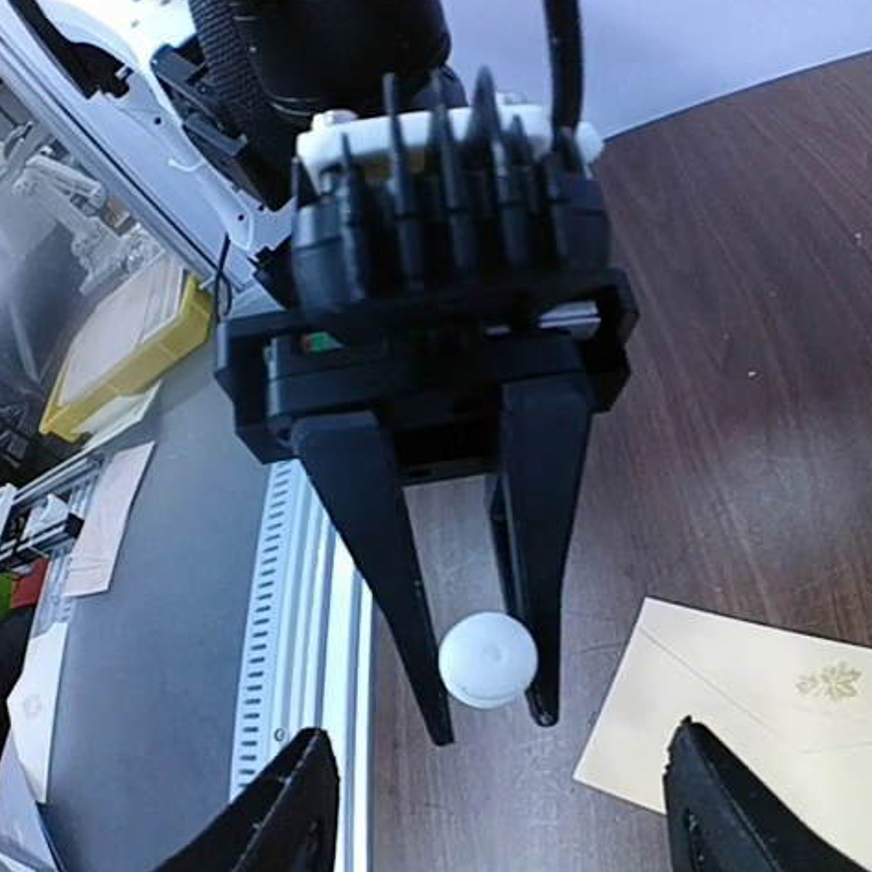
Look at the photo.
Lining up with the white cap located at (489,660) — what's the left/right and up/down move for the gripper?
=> Left by 0.2 centimeters, up by 0.4 centimeters
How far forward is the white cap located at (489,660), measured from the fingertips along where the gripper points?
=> 2.1 centimeters
